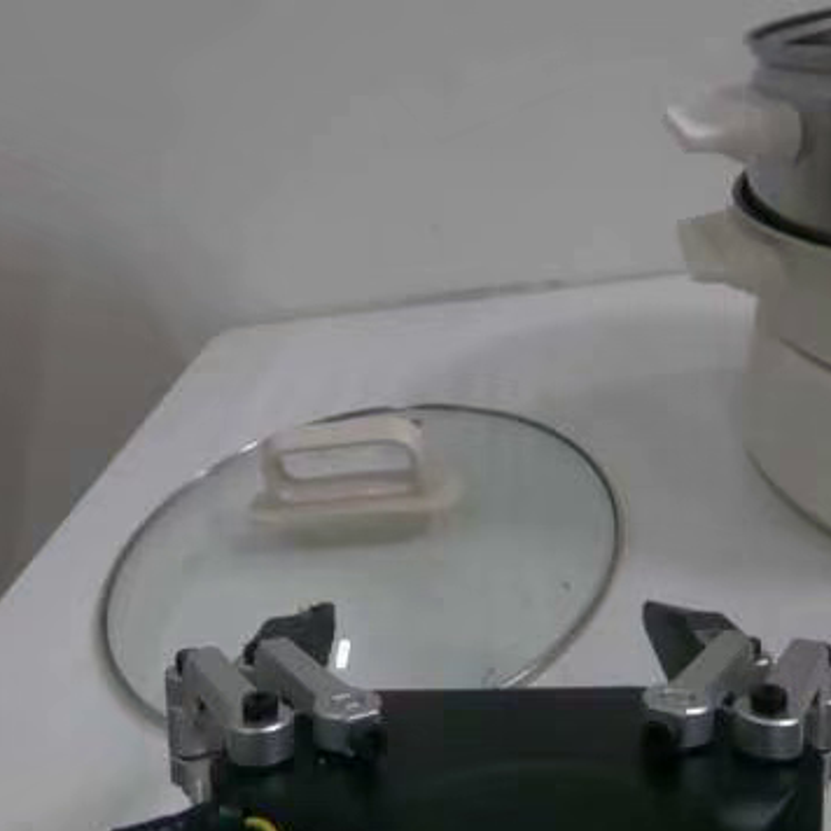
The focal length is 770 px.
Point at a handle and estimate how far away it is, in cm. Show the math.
Location: (736, 124)
Endpoints: (666, 124), (801, 124)
Span in pixels = 801 - 666 = 135 px
Physical span ≈ 5.8 cm
Distance = focal length · physical span / span in pixels = 770 · 5.8 / 135 = 33.1 cm
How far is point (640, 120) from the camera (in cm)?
64.9
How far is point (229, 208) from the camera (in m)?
0.709
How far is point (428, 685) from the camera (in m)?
0.336
